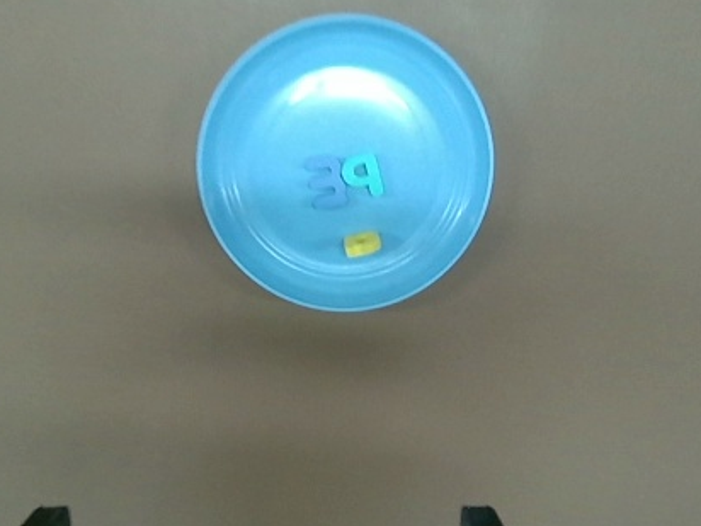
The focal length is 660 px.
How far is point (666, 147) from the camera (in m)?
0.454
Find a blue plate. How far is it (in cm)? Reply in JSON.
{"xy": [347, 148], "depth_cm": 45.5}
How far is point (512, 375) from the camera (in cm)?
50.2
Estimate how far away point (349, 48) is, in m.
0.435
